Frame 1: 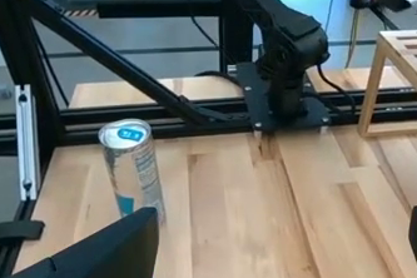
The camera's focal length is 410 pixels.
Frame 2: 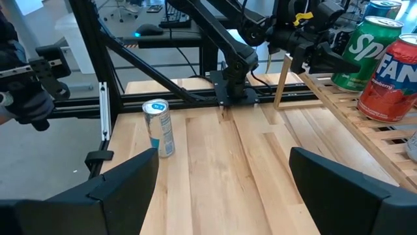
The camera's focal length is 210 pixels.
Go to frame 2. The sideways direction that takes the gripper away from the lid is left.
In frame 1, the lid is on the left.
